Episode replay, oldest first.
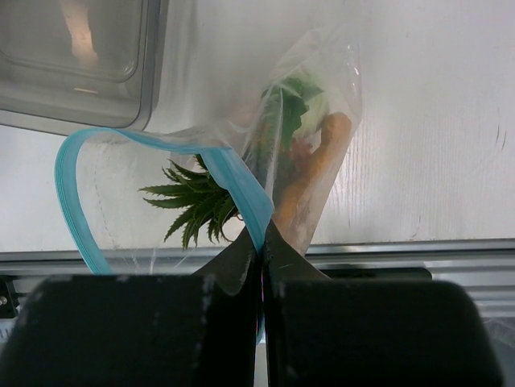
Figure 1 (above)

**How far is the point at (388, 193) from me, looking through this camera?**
42.2 centimetres

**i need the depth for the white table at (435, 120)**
40.0 centimetres

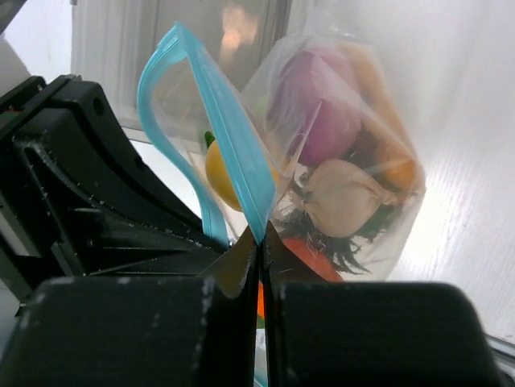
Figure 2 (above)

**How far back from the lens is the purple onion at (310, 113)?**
37.2 centimetres

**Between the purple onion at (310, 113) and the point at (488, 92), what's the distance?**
20.6 centimetres

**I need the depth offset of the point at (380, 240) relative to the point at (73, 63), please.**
-15.1 centimetres

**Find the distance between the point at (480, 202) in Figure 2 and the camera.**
37.2 centimetres

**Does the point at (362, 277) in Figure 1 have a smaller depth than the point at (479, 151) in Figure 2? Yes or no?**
no

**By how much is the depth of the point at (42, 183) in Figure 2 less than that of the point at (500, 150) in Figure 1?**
28.1 centimetres

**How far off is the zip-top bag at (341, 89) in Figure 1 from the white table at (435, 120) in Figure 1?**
12.6 centimetres

